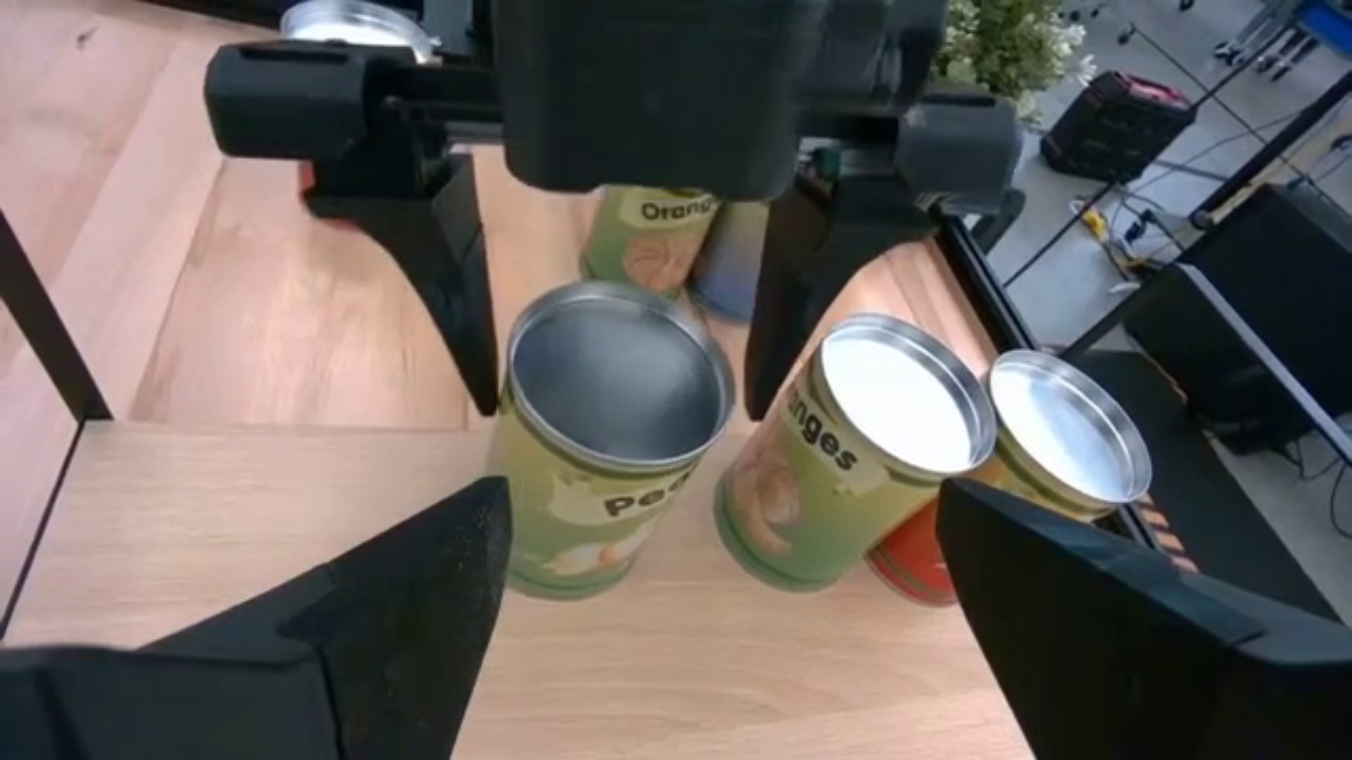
The real-world width of the green can seen at (609, 442) is close to 60 mm.
Between the green can seen at (609, 442) and the shelf seen at (252, 457), the one lying at greater depth is the shelf.
